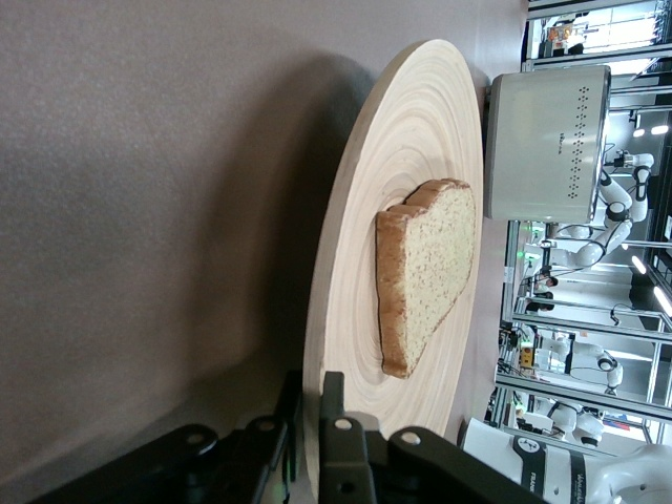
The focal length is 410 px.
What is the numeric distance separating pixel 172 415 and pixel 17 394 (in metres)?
0.052

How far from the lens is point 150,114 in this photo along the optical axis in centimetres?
12.0

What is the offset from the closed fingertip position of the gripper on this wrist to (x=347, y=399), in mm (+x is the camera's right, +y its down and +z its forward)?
(14, 14, 52)

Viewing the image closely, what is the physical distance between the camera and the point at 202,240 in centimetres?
14.3

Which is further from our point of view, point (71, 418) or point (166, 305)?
point (166, 305)

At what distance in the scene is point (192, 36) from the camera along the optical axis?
13.1 cm

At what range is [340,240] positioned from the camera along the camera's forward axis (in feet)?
0.493

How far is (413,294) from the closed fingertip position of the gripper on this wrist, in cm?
10.9

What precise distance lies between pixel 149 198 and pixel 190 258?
25 millimetres

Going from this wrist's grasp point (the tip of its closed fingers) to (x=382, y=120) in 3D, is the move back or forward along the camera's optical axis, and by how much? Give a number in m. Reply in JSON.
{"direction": "forward", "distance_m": 0.026}

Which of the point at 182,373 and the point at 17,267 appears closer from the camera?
the point at 17,267

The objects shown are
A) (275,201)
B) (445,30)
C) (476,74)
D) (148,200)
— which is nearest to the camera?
(148,200)

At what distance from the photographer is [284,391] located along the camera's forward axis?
5.63 inches

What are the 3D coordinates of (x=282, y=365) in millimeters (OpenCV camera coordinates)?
(-27, 53, 196)

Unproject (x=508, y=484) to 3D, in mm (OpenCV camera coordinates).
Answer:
(39, 52, 92)

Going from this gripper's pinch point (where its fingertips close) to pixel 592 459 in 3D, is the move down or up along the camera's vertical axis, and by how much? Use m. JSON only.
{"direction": "down", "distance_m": 0.303}

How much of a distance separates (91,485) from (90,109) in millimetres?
91

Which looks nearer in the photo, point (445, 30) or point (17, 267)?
point (17, 267)

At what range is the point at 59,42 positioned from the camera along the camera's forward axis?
97 millimetres

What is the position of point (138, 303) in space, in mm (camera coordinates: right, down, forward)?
(-61, 14, 122)

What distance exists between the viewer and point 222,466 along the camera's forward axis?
0.092m

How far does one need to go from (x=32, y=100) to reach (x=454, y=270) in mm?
275

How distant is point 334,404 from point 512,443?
0.778 m

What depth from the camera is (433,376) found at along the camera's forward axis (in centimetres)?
34.9

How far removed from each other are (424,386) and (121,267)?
27.8 cm

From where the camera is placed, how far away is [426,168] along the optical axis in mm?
277

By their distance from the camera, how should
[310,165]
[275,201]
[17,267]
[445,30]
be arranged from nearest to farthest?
[17,267], [275,201], [310,165], [445,30]
